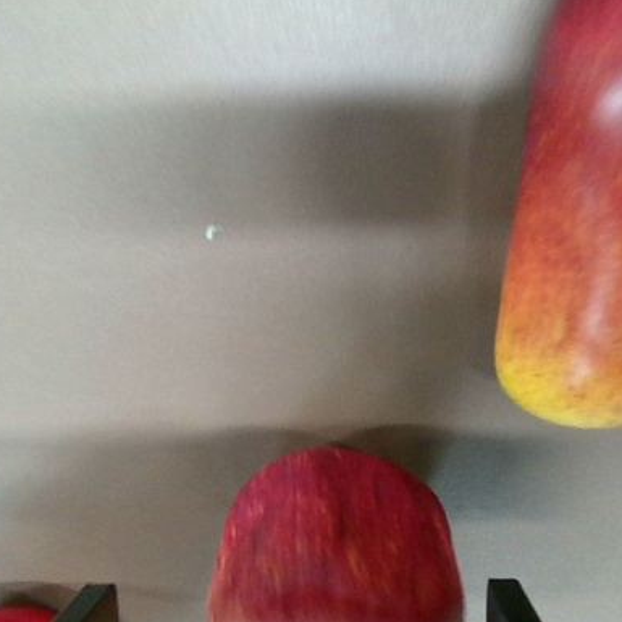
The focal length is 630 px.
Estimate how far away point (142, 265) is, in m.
0.17
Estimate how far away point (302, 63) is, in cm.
14.5
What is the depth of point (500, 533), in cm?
20.9
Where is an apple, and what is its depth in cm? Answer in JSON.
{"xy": [335, 598], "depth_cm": 13.8}
